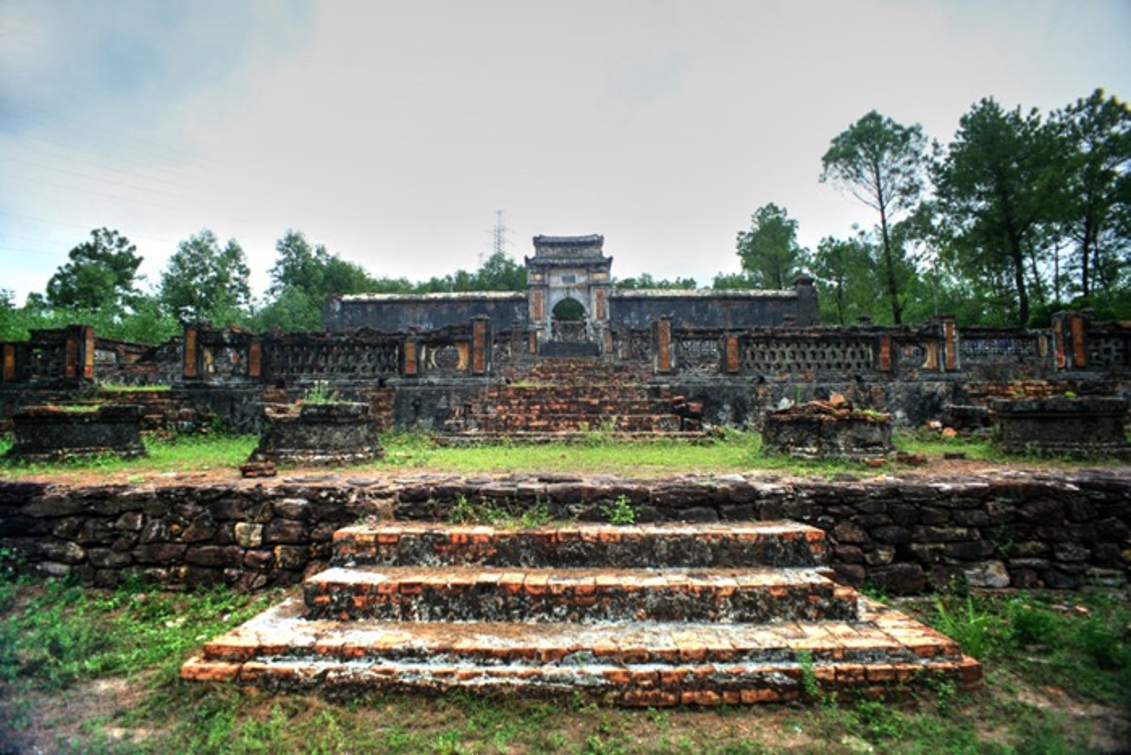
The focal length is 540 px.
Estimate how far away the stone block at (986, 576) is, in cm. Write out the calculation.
Opposite edges: (963, 574), (1008, 574)
True size: about 36.4 cm
Size in pixels = 1008 - 963 = 45 px
Depth = focal length * true size / size in pixels = 540 * 36.4 / 45 = 436.8 cm
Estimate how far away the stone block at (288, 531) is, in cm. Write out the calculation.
Opposite edges: (263, 532), (307, 532)
True size: about 35.1 cm
Size in pixels = 307 - 263 = 44 px
Depth = focal length * true size / size in pixels = 540 * 35.1 / 44 = 430.8 cm
